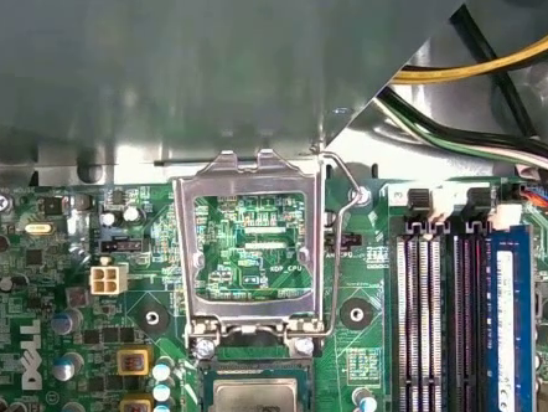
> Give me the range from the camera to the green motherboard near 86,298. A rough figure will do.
I'd say 17 centimeters.
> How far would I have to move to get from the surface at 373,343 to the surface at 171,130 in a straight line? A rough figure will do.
Estimated: 11 centimeters.
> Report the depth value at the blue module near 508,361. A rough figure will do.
16 centimeters from the camera.
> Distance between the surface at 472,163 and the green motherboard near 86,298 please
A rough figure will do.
About 15 centimeters.
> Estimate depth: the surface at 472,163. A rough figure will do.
The camera is 20 centimeters from the surface at 472,163.
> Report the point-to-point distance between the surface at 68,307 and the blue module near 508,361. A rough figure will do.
Best guess: 15 centimeters.
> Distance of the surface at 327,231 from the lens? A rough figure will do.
About 18 centimeters.
